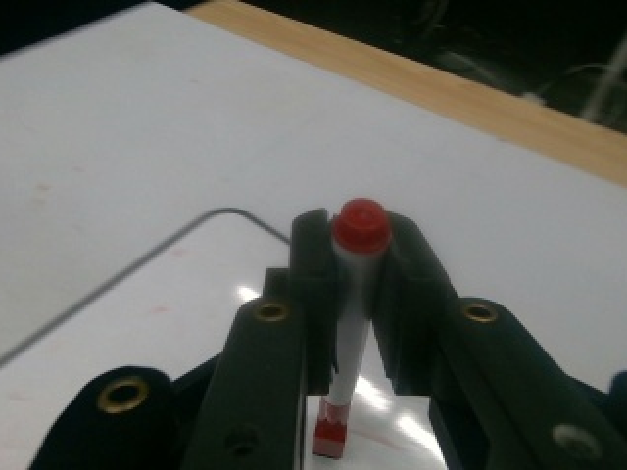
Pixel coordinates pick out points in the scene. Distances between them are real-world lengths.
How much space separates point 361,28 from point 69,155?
4.587 ft

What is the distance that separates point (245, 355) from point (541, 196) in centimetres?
25.1

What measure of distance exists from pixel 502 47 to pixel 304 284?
1817mm

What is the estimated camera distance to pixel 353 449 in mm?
161

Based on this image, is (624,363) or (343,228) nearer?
(343,228)

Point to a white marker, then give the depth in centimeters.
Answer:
[349,324], 9.7 centimeters

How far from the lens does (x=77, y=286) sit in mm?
215

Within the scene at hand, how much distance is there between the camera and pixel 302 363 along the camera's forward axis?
0.063 m

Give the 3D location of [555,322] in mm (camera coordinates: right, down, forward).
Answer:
(115, 42, 201)

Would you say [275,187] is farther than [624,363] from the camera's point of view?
Yes

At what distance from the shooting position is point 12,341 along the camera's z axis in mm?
195

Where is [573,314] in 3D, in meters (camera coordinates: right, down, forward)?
(0.126, 0.038, 0.205)

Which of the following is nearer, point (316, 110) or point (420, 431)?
point (420, 431)

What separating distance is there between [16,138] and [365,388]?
0.962 ft

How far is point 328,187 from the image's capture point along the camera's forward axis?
0.869ft

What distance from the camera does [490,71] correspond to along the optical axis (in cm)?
165.5

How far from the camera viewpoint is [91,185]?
267 millimetres

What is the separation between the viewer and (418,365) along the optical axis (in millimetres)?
79
